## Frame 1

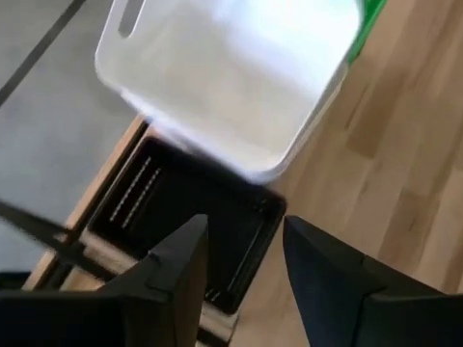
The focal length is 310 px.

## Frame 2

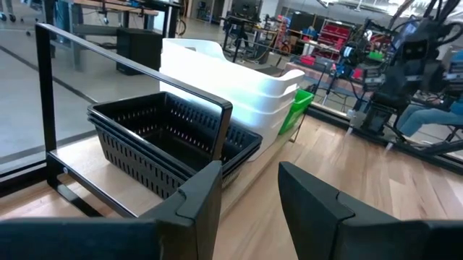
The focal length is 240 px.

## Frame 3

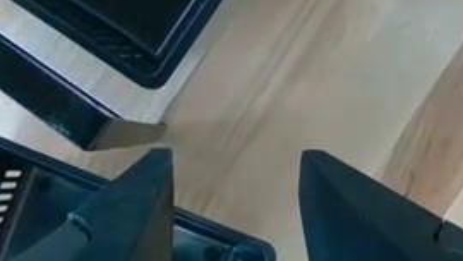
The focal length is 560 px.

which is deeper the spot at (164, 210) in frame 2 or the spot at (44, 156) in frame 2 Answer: The spot at (44, 156) in frame 2
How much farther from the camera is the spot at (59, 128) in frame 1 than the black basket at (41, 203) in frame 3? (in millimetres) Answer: 1137mm
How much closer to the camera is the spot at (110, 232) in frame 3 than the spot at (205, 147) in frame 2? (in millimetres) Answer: 234mm
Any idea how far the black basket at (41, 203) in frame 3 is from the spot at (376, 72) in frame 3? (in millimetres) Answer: 205mm
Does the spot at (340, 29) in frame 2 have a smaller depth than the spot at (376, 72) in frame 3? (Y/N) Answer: N
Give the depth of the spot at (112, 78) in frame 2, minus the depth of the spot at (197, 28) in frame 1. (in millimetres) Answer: 2679mm
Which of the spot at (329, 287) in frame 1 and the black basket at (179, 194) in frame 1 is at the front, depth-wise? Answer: The spot at (329, 287) in frame 1
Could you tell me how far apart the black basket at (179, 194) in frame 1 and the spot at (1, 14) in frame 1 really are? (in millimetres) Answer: 2102mm
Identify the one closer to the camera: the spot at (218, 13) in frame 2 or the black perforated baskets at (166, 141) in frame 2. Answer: The black perforated baskets at (166, 141) in frame 2
